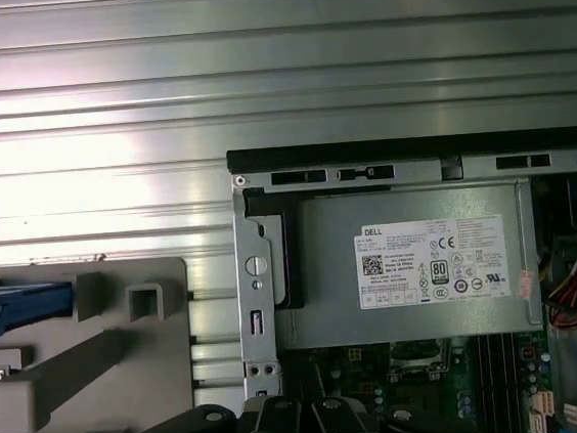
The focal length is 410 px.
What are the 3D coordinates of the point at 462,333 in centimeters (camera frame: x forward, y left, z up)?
(20.8, -8.9, -6.0)

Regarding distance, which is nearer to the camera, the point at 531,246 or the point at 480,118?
the point at 531,246

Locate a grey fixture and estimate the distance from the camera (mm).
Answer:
(143, 344), 354 mm

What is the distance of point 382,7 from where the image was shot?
380mm

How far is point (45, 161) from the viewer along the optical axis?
14.45 inches

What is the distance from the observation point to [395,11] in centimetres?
38.0

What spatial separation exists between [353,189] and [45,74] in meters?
0.332

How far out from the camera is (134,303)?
32.1 cm

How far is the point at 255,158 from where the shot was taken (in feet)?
0.650

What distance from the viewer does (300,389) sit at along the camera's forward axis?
133 mm

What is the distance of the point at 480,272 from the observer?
20.9cm

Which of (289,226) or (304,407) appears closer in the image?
(304,407)

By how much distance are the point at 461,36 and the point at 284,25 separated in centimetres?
16.5

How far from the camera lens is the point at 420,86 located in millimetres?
377

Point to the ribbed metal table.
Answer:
(256,62)

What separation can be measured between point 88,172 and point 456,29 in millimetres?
367

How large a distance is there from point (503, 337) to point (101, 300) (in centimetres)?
35.0

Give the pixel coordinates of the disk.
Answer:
(8,309)

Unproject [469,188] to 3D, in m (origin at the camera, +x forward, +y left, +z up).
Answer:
(0.211, -0.093, 0.014)

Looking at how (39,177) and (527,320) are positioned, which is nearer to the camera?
(527,320)
